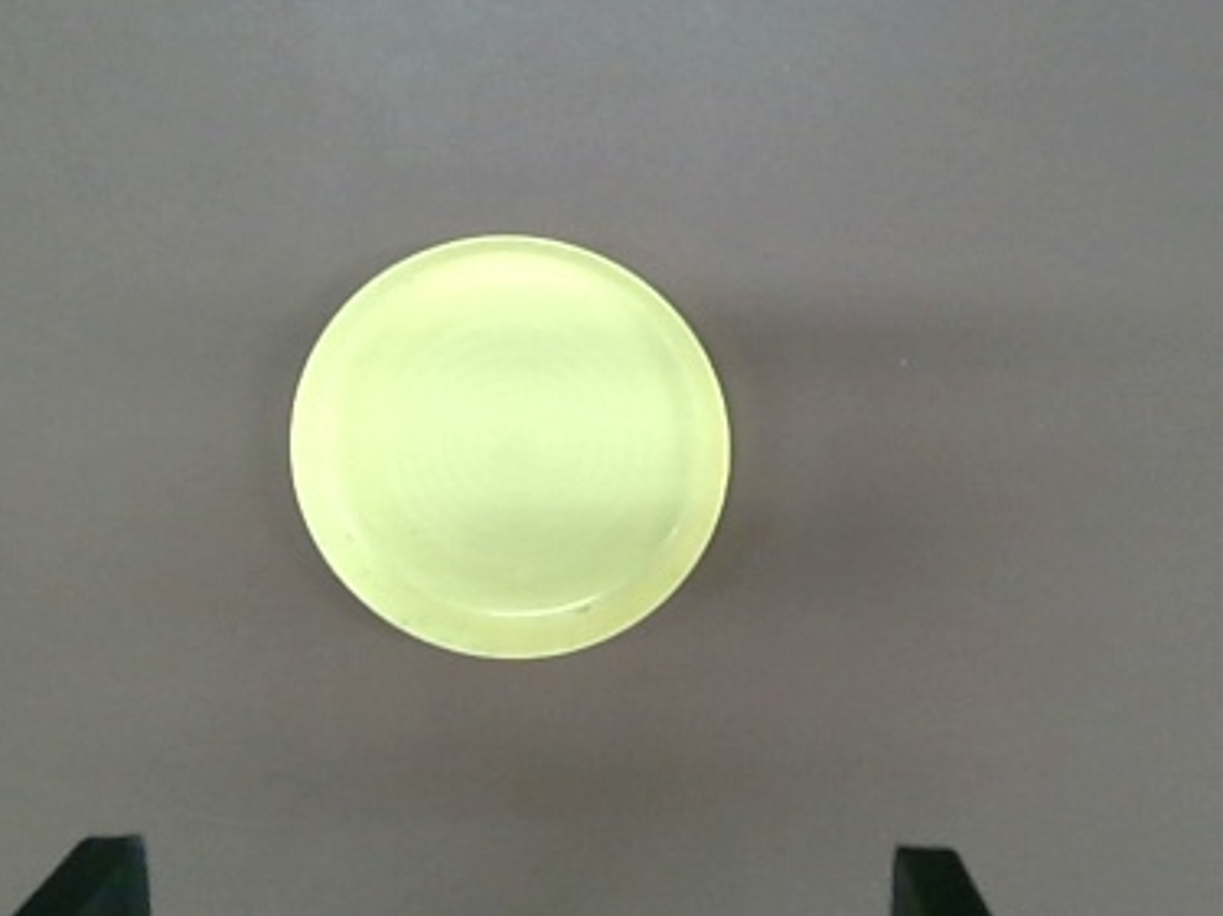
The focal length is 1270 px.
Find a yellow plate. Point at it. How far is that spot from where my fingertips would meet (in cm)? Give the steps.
Where the fingertips would meet: at (531, 871), depth ≈ 16.4 cm
Yellow plate: at (510, 441), depth ≈ 54.0 cm
Forward = object depth - fingertip depth = 54.0 - 16.4 = 37.6 cm
Right of the fingertips ≈ -3.4 cm
Down from the fingertips ≈ -4.7 cm
Straight-line distance = √(forward² + right² + down²) = √(37.6² + (-3.4)² + (-4.7)²) = 38.0 cm
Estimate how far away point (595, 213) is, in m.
0.518
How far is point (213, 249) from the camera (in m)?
0.521
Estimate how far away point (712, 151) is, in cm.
51.2
